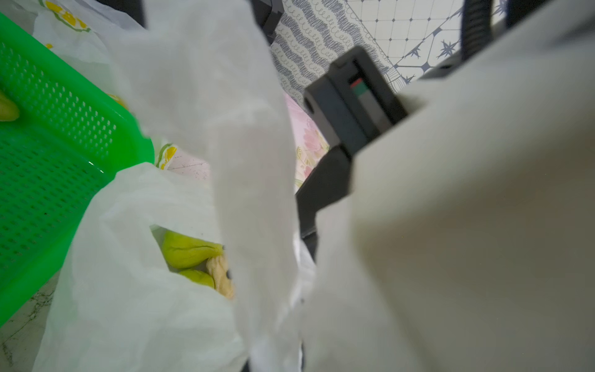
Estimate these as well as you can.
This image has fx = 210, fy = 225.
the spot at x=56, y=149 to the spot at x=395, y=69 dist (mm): 734
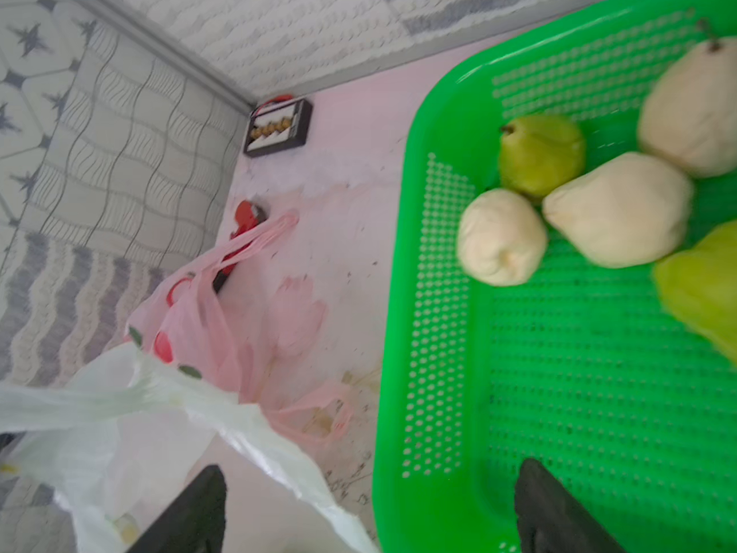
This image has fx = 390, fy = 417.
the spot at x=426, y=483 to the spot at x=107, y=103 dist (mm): 665
